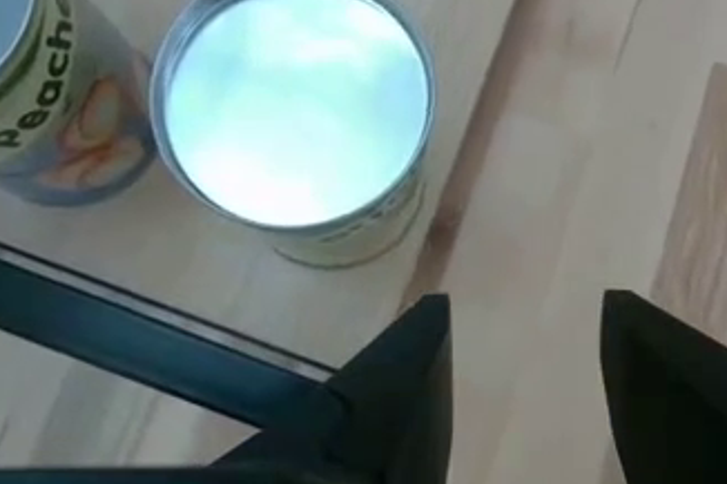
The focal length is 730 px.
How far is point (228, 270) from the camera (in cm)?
25.9
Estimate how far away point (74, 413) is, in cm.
28.7
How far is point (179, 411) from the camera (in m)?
0.291
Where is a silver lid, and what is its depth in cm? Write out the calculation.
Pixel: (291, 90)
Endpoints: (152, 97), (431, 97)
Size in the image = 431 - 152 = 279 px
True size ≈ 6.6 cm
Depth = focal length * true size / size in the image = 730 * 6.6 / 279 = 17.3 cm
